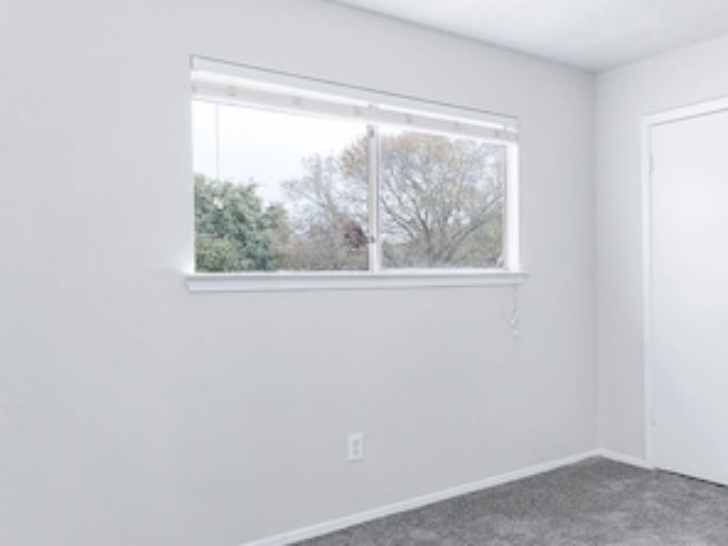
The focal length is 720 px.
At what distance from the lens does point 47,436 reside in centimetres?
277

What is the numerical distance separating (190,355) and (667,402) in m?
2.63

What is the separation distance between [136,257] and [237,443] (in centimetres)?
88

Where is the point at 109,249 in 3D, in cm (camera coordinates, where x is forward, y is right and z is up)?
(291, -93, 9)

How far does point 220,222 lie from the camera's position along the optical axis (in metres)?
3.26

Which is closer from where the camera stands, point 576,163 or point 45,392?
point 45,392

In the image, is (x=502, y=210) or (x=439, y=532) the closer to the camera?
(x=439, y=532)

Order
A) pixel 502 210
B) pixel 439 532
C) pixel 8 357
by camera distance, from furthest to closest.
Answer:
pixel 502 210
pixel 439 532
pixel 8 357

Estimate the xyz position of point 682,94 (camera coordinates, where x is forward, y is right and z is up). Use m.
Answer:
(3.83, 1.79, 1.00)

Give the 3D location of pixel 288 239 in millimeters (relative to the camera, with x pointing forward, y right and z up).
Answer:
(3410, -319, 151)

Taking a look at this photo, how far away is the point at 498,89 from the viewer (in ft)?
13.0

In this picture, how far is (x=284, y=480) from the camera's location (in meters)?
3.27

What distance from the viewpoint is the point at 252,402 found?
320 centimetres

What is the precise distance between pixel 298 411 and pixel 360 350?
41 centimetres

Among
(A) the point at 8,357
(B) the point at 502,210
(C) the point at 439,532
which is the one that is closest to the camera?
(A) the point at 8,357

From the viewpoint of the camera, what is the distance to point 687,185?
3.80 metres

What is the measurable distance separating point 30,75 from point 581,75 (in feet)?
9.85

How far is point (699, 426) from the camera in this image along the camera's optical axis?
3759mm

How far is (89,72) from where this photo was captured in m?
2.87

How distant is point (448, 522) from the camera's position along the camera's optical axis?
3368mm

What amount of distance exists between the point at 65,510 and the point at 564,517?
2114mm

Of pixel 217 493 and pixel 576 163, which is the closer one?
pixel 217 493

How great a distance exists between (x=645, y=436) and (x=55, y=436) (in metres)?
3.06
